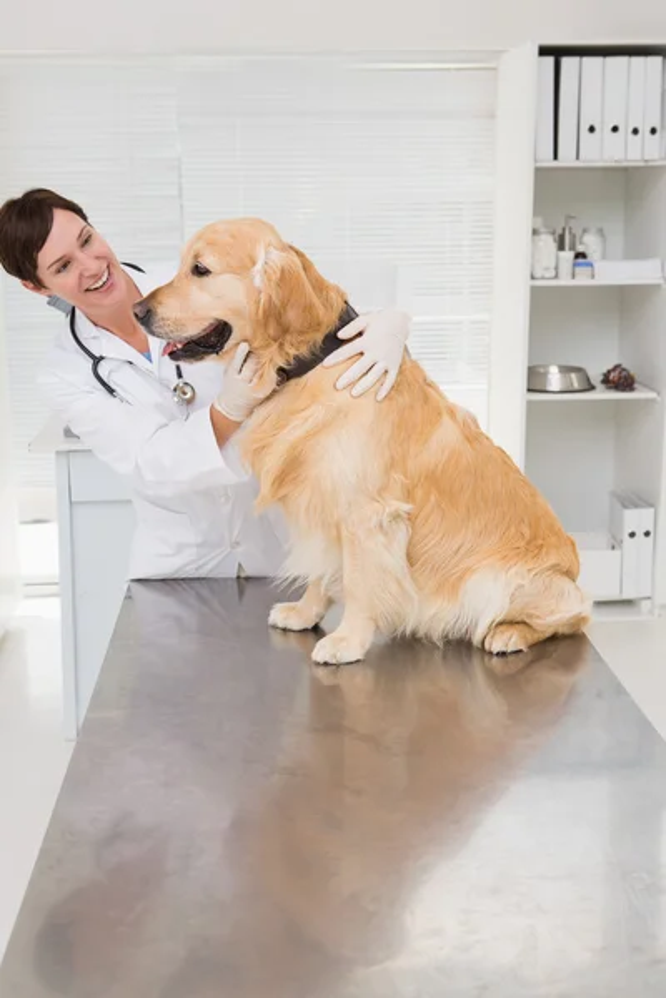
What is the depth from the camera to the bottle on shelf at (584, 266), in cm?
390.8
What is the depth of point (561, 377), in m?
4.027
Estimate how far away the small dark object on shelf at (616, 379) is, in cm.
408.6
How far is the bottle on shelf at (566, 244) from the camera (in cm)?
394.1
